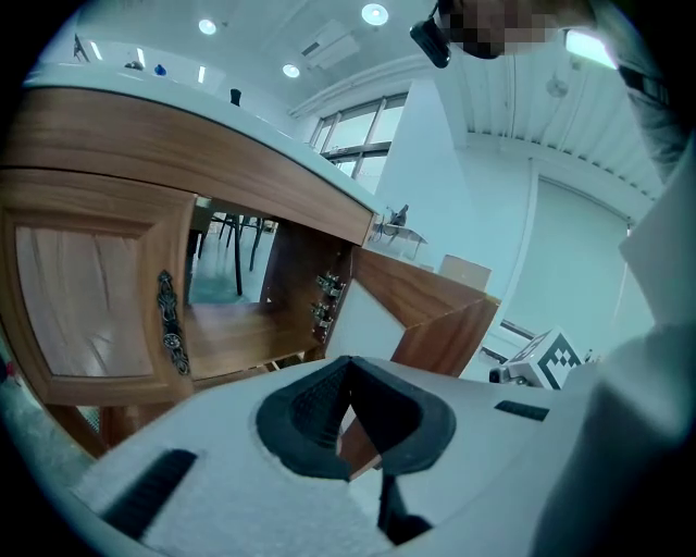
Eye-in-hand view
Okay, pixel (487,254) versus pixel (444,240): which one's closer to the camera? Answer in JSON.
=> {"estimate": "pixel (487,254)"}
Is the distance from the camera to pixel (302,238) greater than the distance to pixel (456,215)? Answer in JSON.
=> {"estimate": false}
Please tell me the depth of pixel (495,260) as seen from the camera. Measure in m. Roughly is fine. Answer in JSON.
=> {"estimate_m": 1.6}
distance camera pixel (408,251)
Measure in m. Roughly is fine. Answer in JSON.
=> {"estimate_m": 2.1}
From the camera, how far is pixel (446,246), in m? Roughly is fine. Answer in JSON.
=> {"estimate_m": 2.0}
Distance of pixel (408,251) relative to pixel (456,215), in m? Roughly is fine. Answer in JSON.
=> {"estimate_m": 0.8}
